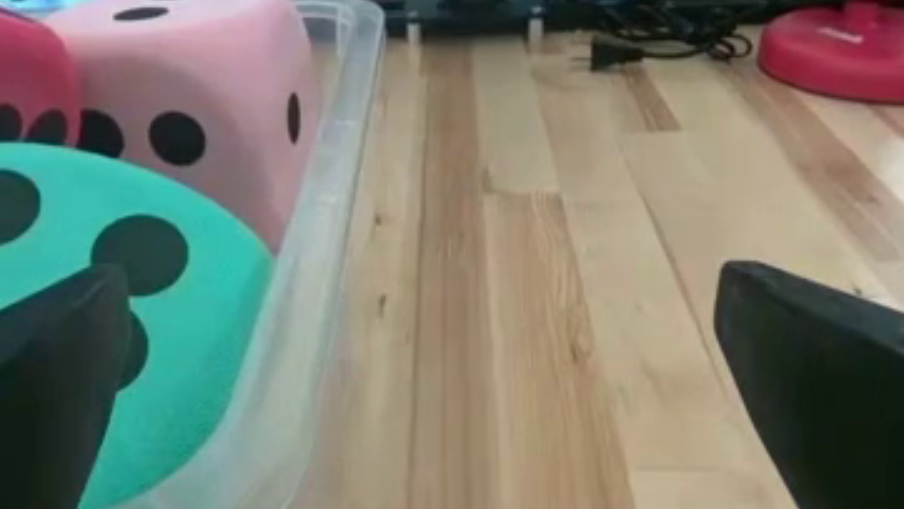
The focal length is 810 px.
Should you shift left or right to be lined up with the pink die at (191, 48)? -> left
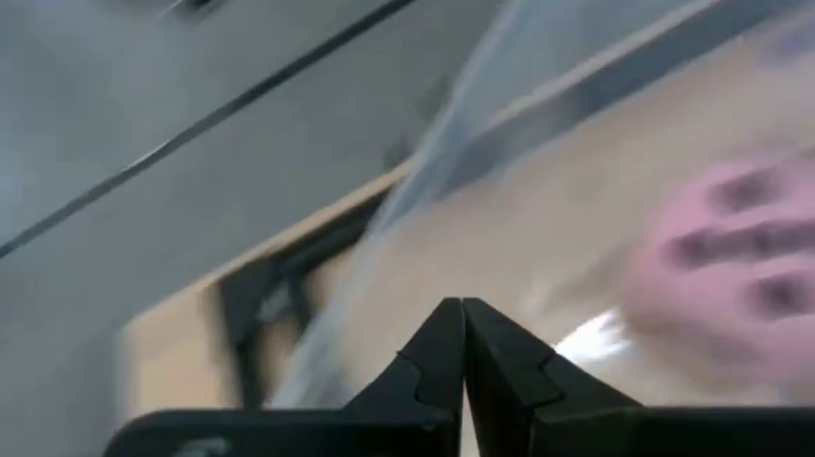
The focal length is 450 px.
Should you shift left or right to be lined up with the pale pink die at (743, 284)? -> right
